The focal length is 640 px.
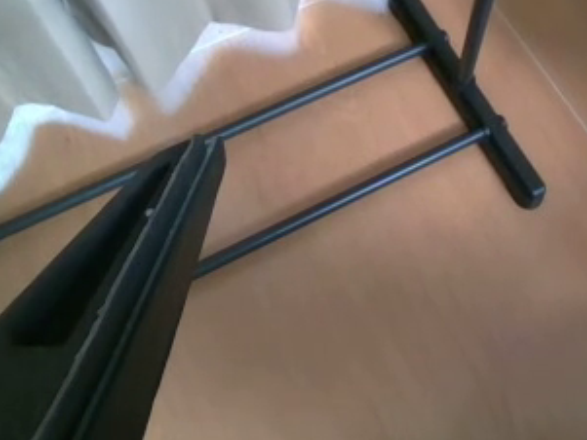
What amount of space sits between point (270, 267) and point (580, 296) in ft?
1.34

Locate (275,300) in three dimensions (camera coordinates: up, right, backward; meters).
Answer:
(-0.103, -0.019, -0.839)

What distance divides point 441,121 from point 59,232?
1.778 feet

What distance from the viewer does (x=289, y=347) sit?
816 mm

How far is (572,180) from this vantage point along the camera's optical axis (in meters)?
0.84

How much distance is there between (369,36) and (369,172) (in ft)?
0.78

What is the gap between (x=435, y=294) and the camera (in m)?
0.81

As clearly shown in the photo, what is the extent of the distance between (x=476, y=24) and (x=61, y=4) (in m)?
0.47

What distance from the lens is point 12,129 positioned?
3.166 ft

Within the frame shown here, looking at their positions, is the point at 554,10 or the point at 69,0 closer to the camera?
the point at 69,0

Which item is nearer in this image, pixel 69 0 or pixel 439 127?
pixel 69 0

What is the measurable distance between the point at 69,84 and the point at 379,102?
41.2 centimetres

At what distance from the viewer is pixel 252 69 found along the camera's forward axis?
0.97 m

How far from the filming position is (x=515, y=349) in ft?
2.55

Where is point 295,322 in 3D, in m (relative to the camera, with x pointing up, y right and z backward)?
(-0.129, 0.006, -0.826)

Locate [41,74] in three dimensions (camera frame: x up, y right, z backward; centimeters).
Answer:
(18.3, -30.8, -84.2)

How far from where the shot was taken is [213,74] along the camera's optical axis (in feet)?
3.19

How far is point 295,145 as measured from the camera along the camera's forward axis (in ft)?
3.00

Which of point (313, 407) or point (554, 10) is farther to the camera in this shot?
point (554, 10)

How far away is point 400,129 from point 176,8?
1.129ft

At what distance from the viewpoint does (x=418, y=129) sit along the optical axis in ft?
2.96
